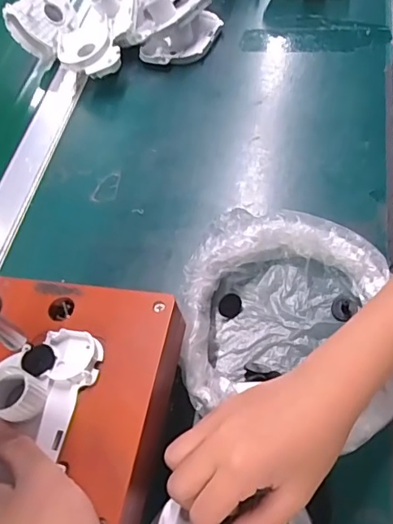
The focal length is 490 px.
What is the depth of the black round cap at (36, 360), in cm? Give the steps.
Edge pixels: (21, 360), (55, 360)
Actual size: about 2.2 cm
Size in the image = 55 - 21 = 34 px
Distance from the camera = focal length * actual size / size in the image = 490 * 2.2 / 34 = 31.7 cm
